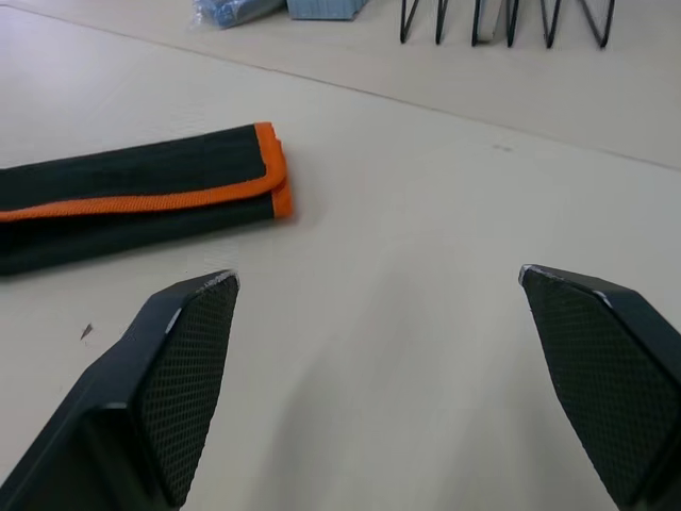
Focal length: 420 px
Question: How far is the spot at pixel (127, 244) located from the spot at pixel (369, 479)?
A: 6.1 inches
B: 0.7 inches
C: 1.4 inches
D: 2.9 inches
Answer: A

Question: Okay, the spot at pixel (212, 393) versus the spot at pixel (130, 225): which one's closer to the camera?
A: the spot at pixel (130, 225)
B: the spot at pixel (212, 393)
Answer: B

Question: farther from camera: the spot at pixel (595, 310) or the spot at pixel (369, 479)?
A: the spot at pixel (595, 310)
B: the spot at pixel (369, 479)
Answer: B

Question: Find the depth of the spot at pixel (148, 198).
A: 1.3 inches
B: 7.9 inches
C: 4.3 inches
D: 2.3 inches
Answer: B

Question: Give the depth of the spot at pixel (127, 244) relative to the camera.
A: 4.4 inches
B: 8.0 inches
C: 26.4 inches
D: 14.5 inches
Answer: B

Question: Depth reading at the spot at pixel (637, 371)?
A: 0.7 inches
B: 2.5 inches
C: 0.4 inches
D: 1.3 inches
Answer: B

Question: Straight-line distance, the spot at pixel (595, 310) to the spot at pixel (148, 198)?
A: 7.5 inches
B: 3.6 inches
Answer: A

